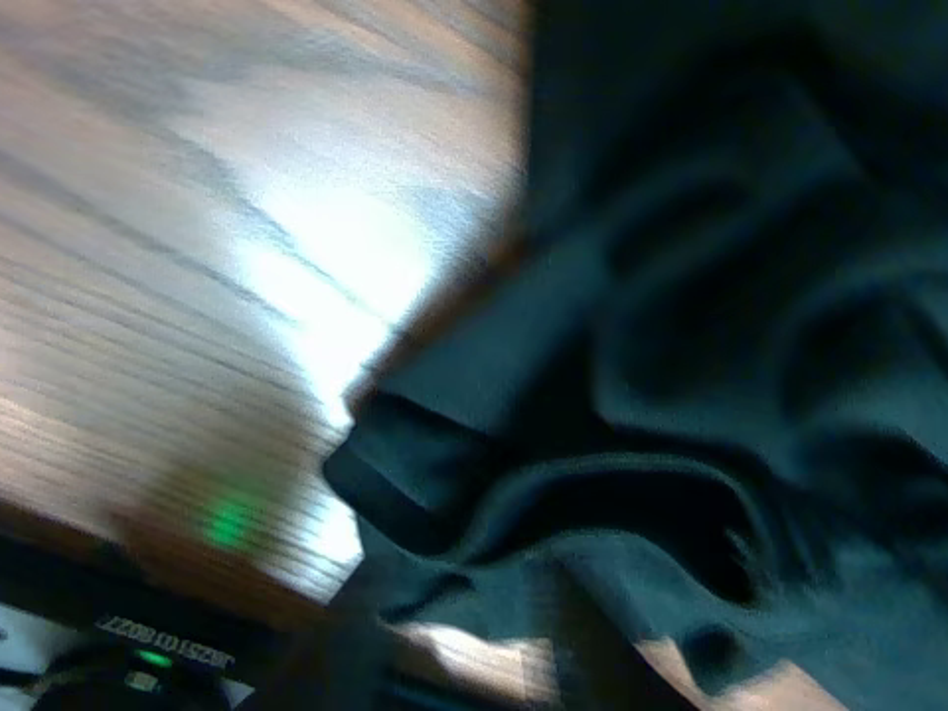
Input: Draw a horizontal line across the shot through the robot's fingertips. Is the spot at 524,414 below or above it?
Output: Above
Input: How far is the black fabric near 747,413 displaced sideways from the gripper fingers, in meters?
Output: Right by 0.079 m
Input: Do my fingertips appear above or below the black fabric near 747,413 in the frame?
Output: Below
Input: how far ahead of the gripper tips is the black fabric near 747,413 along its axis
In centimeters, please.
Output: 8.0 cm
